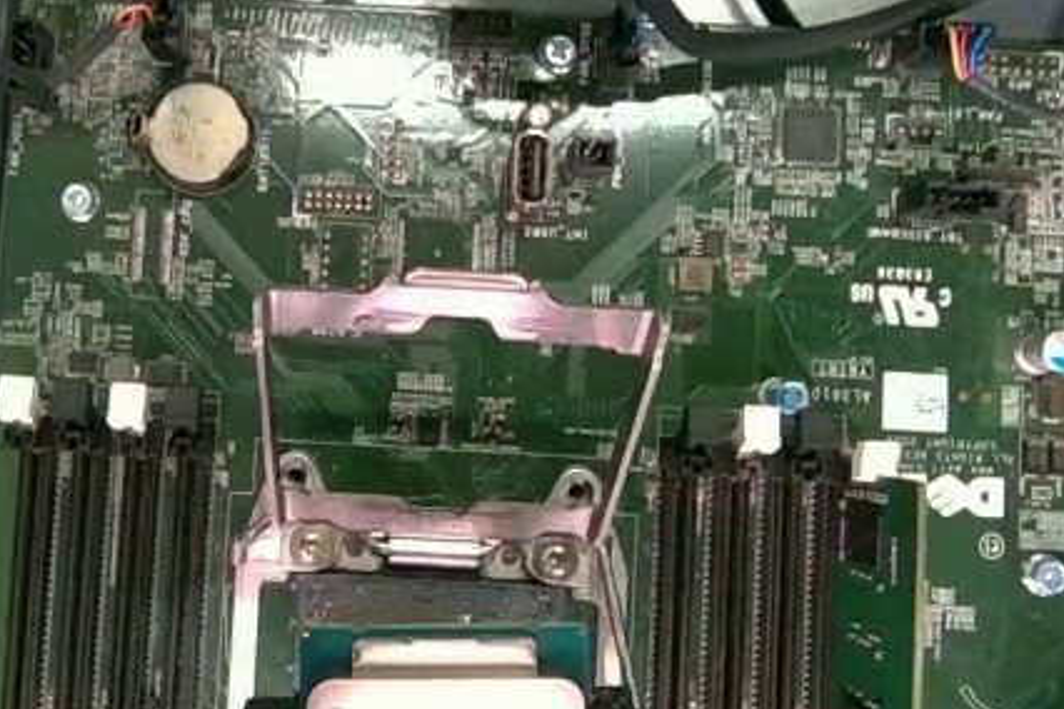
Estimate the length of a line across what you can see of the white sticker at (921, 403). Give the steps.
Actual size ≈ 1.3 cm
Endpoints: (882, 403), (947, 403)
Size in pixels = 947 - 882 = 65 px
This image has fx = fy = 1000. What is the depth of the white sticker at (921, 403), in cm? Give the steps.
Depth = focal length * actual size / size in pixels = 1000 * 1.3 / 65 = 20.0 cm
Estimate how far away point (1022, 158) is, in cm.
19.9
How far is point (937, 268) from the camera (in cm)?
19.8
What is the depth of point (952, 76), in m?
0.201
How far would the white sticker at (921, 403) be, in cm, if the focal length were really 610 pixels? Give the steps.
Depth = focal length * actual size / size in pixels = 610 * 1.3 / 65 = 12.2 cm
